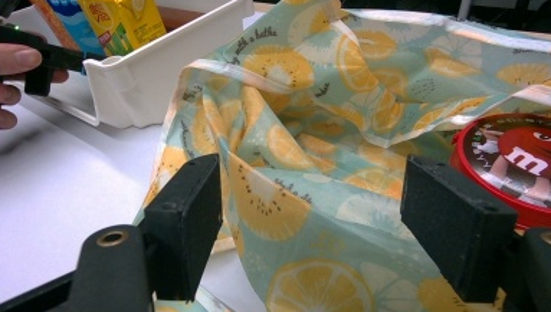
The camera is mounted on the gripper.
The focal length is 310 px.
Q: What's farther from the viewpoint: the spot at pixel x=143, y=9 or the red round tin seen at x=534, y=161? Format: JSON
A: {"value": "spot at pixel x=143, y=9"}
Q: Say how far the red round tin seen at x=534, y=161 is from the spot at pixel x=333, y=266. (in inches) Format: JSON
A: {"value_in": 3.8}
Q: How far off is the spot at pixel x=240, y=190 from whoever took this picture? (in inches) Format: JSON
A: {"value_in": 5.4}
Q: the spot at pixel x=338, y=135 further than 19 inches from cam
Format: JSON
A: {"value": false}
Q: how far past the spot at pixel x=333, y=266 is the spot at pixel x=406, y=117, depth-wise
(in inches) Format: JSON
A: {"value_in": 4.6}
Q: The spot at pixel x=94, y=26 — depth? (in inches) Format: JSON
A: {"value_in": 12.5}
Q: Find the depth of the spot at pixel x=161, y=78. (in inches) Format: JSON
A: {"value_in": 11.7}
